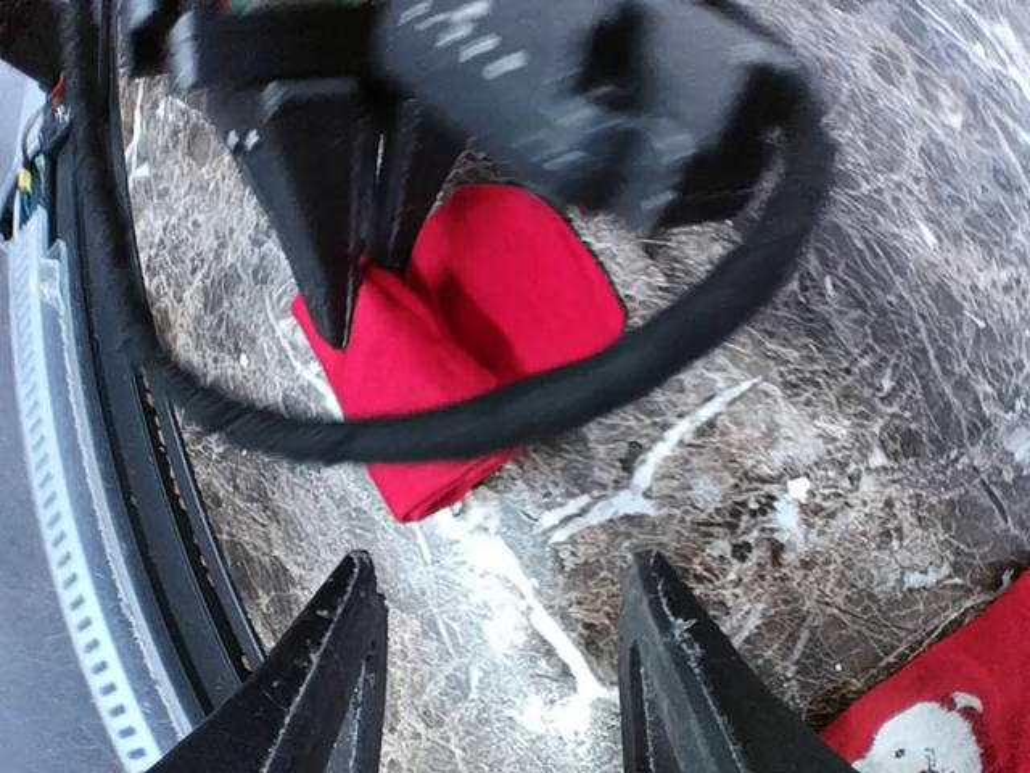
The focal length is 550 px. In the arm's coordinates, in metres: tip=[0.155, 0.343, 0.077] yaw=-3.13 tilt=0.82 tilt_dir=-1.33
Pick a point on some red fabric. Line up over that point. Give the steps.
Red fabric: at (502, 298)
Going straight down, the gripper lands at: (566, 544)
Error right in the image ≈ -0.016 m
Error up in the image ≈ 0.069 m
Image right, in the arm's axes = (cos(yaw), sin(yaw)) = (cos(-3.13), sin(-3.13)) = (-1.000, -0.012)
Image up, in the arm's axes = (-sin(yaw), cos(yaw)) = (0.012, -1.000)
Move = error right × image right + error up × image up = -0.016 × (-1.000, -0.012) + 0.069 × (0.012, -1.000) = (0.017, -0.069) m
Target = tip + move = (0.155, 0.343) + (0.017, -0.069) = (0.172, 0.274) m
Distance to move = √(0.017² + (-0.069)²) = 0.071 m
Already lined up (within 0.02 m)? 0.071 ≥ 0.02, so no
